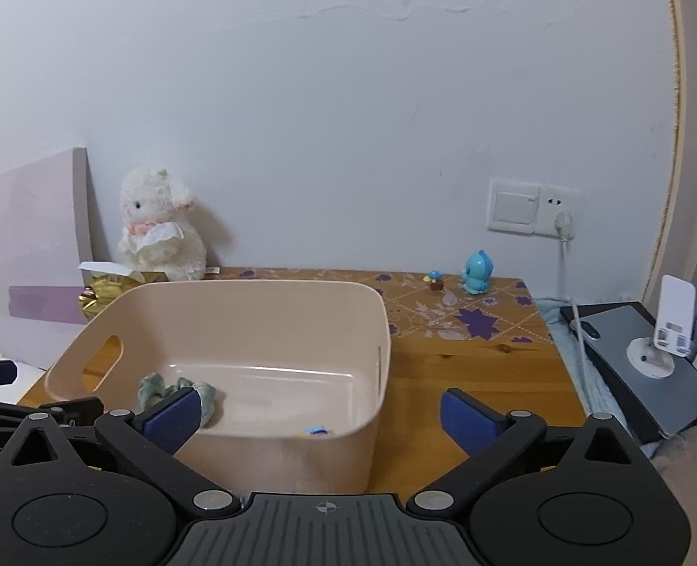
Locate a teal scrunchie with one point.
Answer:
(163, 387)

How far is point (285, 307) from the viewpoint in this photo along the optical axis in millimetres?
403

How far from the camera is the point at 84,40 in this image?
50.1 cm

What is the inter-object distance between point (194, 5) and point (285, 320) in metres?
0.566

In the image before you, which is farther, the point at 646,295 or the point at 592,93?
the point at 646,295

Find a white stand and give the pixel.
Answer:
(650,354)

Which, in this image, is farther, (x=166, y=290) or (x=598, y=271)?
(x=598, y=271)

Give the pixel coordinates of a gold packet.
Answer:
(108, 291)

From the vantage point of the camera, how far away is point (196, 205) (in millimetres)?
660

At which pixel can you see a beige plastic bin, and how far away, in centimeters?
[248, 314], 40.9 centimeters

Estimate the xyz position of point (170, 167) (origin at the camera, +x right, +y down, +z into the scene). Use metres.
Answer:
(-0.331, -0.223, 0.628)

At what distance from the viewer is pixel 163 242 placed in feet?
1.828

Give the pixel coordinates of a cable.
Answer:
(574, 314)

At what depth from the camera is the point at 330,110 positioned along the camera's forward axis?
561 mm

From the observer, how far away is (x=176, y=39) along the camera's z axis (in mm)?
511

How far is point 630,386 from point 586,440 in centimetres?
52.3

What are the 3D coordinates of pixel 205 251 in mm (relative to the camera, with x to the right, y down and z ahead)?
(-266, -61, 667)

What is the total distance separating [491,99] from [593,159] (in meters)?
0.216

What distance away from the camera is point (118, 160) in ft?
2.057

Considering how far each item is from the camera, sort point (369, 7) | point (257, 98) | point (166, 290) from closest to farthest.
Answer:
point (166, 290) → point (369, 7) → point (257, 98)

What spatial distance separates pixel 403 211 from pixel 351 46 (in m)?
0.292

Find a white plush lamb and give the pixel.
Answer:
(160, 226)

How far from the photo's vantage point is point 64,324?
691mm
